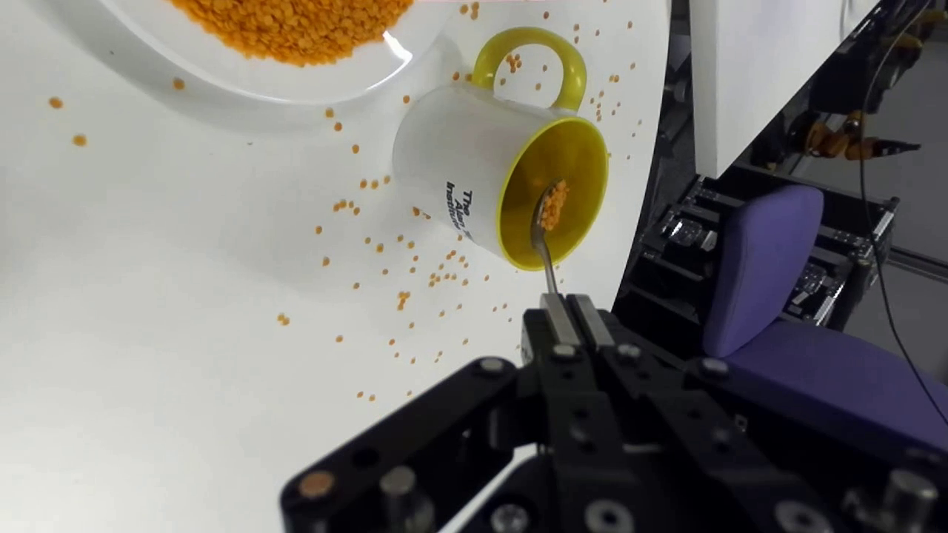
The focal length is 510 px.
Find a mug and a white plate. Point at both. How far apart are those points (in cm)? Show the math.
Mug: at (485, 146), depth ≈ 24.3 cm
White plate: at (268, 80), depth ≈ 22.3 cm
Offset across the image ≈ 9.9 cm
Depth offset = 24.3 − 22.3 = 2.0 cm
Distance = √(offset across the image² + depth offset²) = √(9.9² + 2.0²) = 10.1 cm
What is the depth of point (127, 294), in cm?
23.5
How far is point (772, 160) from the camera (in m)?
2.331
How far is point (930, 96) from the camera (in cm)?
235.7
